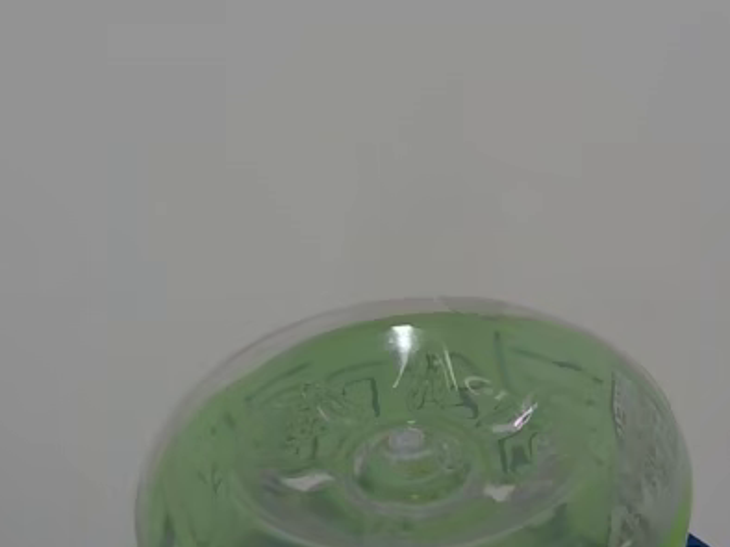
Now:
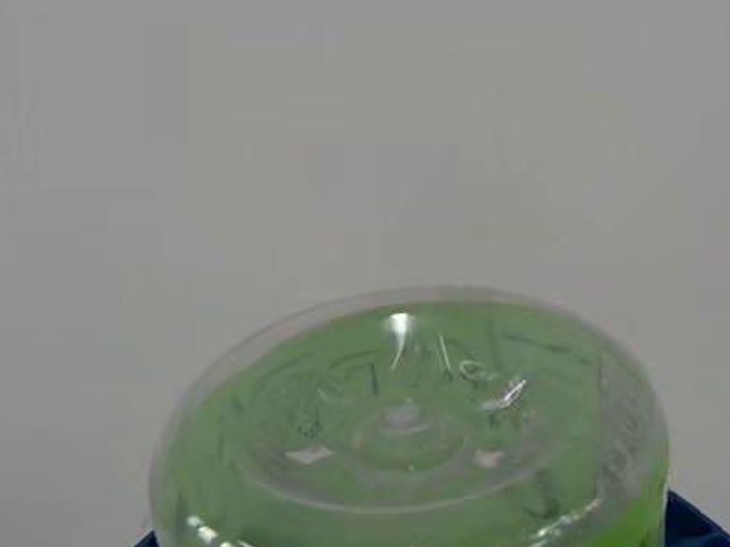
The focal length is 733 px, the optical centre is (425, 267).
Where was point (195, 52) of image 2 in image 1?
[140, 53]
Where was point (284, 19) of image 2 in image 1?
[231, 22]
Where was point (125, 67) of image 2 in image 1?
[67, 66]
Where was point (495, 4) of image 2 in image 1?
[443, 15]
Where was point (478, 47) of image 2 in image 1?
[426, 56]
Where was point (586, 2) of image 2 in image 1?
[533, 16]
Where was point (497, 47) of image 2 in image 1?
[444, 57]
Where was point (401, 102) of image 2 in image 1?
[347, 109]
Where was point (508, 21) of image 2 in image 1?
[456, 31]
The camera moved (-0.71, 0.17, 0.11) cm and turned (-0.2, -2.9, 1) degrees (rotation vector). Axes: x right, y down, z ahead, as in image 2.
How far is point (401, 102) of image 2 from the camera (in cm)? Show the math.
Same point in image 1: (347, 109)
Lens distortion: small
Corrected for the turn = (347, 109) rotated by (0.2, 2.9, -1) degrees = (382, 108)
Parallax in x = 382 - 401 = -19 px
Pixels from centre = 382 - 425 = -43 px
Depth = (focal length × move right - pixels from centre × move ahead) / parallax = (733 × (-0.71) - (-43) × 0.11) / (-19) = (-520.43 - (-4.73)) / (-19) = -515.7 / (-19) = 27.1 cm
